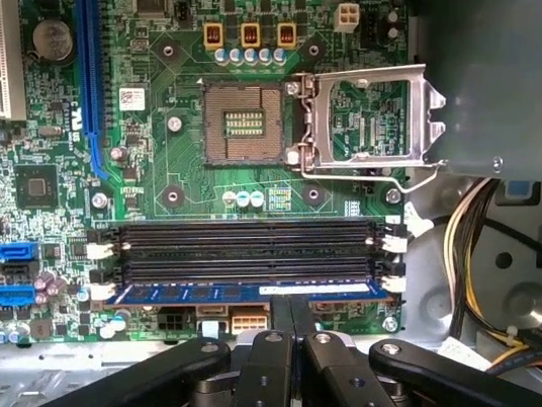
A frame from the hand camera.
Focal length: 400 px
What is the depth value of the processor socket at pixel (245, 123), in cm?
20.8 cm

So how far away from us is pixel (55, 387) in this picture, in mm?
208 mm

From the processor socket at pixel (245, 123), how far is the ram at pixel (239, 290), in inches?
3.4 in

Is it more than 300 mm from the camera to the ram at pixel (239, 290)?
no

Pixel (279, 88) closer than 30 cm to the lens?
yes

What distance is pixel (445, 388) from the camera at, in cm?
9.5 cm

